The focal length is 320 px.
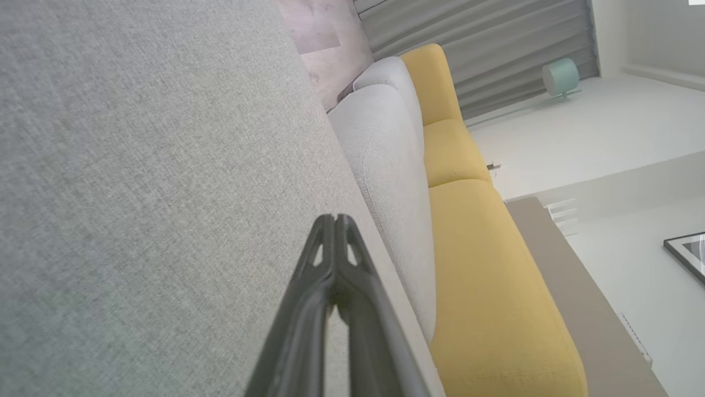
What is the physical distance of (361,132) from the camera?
80.7cm

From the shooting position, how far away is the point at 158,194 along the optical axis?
13.8 cm

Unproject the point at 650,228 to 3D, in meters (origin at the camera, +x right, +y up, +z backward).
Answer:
(1.552, -0.155, -1.698)

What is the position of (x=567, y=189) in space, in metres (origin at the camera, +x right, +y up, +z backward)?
(1.209, 0.050, -1.852)

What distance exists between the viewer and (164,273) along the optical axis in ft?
0.434

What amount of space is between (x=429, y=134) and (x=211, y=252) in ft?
8.160

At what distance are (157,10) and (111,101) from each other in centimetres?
7.3

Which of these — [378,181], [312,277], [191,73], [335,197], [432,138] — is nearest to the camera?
[312,277]

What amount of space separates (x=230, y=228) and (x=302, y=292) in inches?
4.54

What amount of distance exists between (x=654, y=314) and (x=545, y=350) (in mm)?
933

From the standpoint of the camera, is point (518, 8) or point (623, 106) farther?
point (518, 8)

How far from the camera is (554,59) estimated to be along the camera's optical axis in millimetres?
3199

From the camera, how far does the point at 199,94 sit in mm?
178

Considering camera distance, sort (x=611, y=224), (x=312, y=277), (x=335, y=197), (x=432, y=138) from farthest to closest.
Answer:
(x=432, y=138), (x=611, y=224), (x=335, y=197), (x=312, y=277)

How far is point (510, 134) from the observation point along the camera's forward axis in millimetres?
2767

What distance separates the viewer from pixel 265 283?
0.188 metres

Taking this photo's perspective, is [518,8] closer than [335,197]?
No

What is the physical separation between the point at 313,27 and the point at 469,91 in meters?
2.268

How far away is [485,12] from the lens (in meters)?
3.097

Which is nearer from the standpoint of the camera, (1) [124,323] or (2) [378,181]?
(1) [124,323]

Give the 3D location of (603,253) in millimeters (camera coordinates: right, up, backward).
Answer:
(1280, -279, -1673)

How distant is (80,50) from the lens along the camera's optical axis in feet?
0.397
